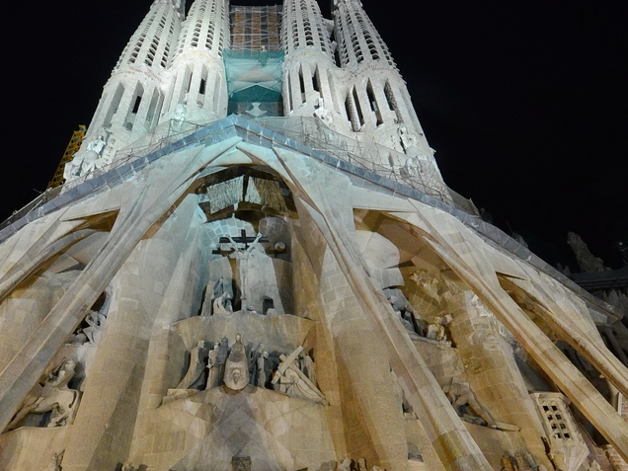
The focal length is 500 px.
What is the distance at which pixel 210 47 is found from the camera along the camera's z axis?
33.3 m

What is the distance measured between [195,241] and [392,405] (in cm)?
1080

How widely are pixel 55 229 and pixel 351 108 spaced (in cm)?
2007

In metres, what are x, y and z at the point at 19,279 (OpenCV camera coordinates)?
(-8.90, 1.28, 13.63)

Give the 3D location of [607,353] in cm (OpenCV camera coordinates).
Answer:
(694, 295, 1329)

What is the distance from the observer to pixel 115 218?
1725 centimetres

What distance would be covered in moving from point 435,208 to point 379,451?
29.7 feet

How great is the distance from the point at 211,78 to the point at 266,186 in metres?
12.8

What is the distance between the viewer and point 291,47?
115ft

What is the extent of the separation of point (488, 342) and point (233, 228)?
1139 centimetres

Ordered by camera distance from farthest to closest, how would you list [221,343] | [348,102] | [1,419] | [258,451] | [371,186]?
1. [348,102]
2. [371,186]
3. [221,343]
4. [258,451]
5. [1,419]

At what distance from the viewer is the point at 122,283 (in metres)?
16.4

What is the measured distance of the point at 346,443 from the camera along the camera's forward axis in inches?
540

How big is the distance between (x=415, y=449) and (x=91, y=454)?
8.62m

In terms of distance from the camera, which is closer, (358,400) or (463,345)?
(358,400)

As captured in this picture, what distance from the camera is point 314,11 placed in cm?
3868

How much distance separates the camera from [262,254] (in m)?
20.7

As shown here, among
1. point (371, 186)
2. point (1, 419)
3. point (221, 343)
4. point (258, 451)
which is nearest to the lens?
point (1, 419)

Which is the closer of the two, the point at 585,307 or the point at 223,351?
the point at 223,351

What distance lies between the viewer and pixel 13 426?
12600mm

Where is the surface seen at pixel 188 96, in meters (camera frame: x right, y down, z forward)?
(-7.42, -8.01, 28.86)

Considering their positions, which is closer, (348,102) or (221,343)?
(221,343)

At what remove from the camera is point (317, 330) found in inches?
668
